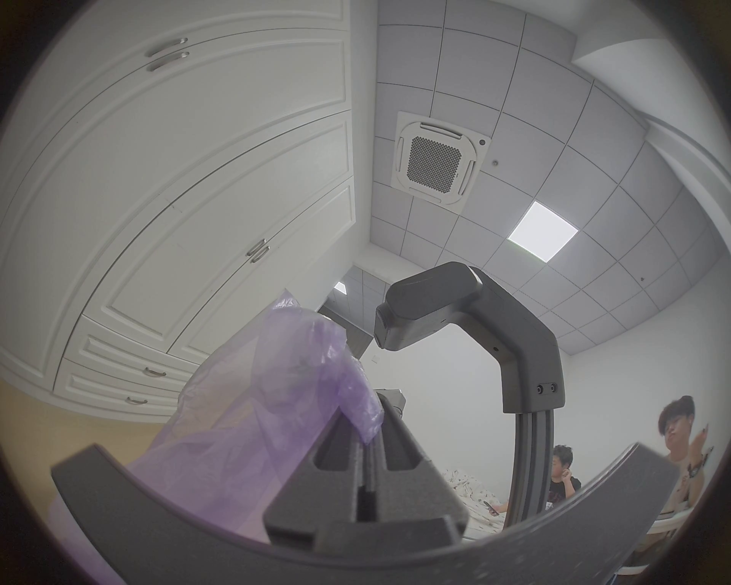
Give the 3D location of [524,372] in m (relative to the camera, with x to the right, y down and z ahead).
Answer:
(0.145, 0.072, 0.142)

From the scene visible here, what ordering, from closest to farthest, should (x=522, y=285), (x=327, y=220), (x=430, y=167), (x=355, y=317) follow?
(x=327, y=220) < (x=430, y=167) < (x=522, y=285) < (x=355, y=317)

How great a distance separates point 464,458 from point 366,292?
13.013 feet

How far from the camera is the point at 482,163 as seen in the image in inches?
57.73

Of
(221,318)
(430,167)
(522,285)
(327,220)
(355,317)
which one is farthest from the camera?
(355,317)

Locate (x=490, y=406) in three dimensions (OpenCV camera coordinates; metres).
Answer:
(1.602, 1.450, 2.050)

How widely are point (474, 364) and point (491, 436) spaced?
0.973 metres

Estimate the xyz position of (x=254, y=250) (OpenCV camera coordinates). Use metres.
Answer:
(-0.493, -0.187, 0.792)

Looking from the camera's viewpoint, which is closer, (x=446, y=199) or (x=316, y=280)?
(x=446, y=199)

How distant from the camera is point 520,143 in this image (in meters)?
1.143

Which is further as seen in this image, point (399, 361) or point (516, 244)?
point (399, 361)

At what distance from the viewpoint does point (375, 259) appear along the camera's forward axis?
324.5 centimetres

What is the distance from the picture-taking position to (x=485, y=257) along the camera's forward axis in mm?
2272

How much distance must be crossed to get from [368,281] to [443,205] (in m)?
2.733

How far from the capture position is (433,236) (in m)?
2.528

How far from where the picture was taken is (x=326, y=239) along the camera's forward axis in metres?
1.254

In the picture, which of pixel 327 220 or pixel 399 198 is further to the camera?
pixel 399 198

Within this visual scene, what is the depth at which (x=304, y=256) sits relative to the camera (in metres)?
1.146

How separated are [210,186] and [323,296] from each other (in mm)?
2462

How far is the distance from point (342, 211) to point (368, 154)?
4.362ft

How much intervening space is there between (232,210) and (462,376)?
2783mm

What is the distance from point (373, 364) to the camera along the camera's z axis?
95.51 inches

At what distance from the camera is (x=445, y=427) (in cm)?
198.6
